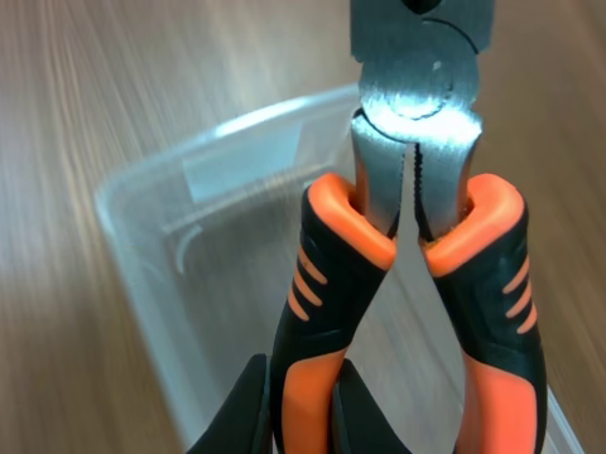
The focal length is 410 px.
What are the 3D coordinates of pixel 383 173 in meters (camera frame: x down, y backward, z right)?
(-0.009, -0.068, 0.013)

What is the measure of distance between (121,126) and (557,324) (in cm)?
39.5

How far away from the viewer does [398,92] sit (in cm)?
6.5

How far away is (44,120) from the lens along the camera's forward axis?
31.8 centimetres

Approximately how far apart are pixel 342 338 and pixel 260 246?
0.249 m

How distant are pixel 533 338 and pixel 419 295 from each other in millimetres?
269

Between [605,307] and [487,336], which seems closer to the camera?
[487,336]

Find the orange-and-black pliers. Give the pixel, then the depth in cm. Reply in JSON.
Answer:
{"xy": [482, 273], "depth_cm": 6.6}

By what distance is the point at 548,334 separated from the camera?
13.42 inches

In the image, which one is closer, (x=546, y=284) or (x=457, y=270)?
(x=457, y=270)

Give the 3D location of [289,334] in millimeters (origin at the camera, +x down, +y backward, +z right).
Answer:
(20, -76, -2)

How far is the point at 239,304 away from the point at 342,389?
242 mm

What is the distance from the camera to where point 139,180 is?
0.240m

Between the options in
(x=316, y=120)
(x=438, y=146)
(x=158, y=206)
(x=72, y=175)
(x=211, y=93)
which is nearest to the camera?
(x=438, y=146)

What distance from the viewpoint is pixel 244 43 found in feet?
1.182

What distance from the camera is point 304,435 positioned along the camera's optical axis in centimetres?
7.9

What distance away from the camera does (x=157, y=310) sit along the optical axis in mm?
299

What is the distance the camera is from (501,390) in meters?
0.071
